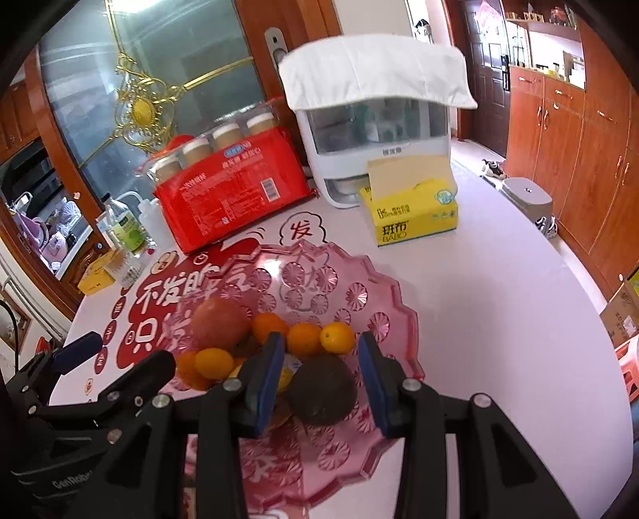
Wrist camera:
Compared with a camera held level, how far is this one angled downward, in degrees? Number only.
43

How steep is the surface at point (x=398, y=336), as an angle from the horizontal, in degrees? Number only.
46

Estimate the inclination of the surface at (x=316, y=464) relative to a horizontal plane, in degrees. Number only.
47

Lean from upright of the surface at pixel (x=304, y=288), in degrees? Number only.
49

